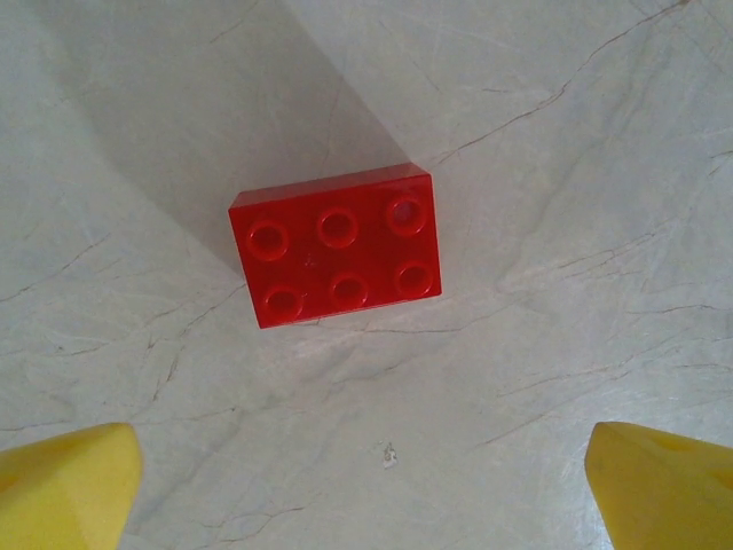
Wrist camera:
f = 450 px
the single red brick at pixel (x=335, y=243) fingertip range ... 4cm.
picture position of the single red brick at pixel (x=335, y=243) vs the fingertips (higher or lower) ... Higher.
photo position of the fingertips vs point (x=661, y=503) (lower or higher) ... Higher.
